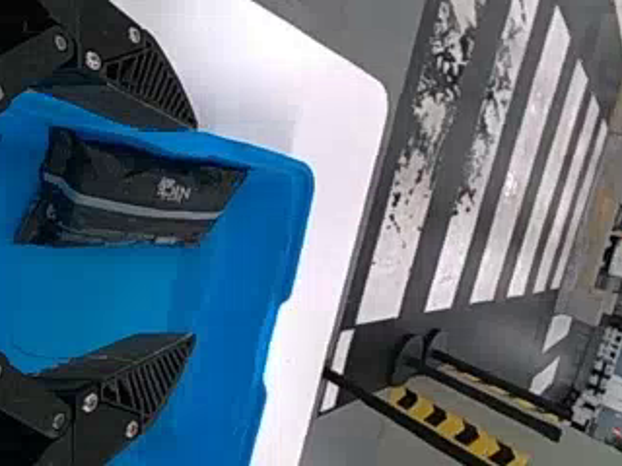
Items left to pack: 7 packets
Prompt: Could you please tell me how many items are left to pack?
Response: 7 packets

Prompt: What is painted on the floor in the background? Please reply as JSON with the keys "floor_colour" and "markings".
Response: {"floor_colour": "grey", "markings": "worn white stripes"}

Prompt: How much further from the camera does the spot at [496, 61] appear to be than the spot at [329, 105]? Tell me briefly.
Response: It's 1.94 metres farther away.

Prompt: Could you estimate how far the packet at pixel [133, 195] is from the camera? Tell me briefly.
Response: About 0.26 metres from the camera.

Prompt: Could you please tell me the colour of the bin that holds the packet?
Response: The bin is blue.

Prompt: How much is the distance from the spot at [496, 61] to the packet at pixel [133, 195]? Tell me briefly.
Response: Estimated: 2.62 metres.

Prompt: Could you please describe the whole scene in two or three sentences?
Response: A black packet with a pale stripe and light lettering lies in a blue bin, between the two black fingers of a gripper. The bin rests on a white surface. Beyond it is a grey floor with worn white stripes, along with a yellow and black striped strip and some black bars.

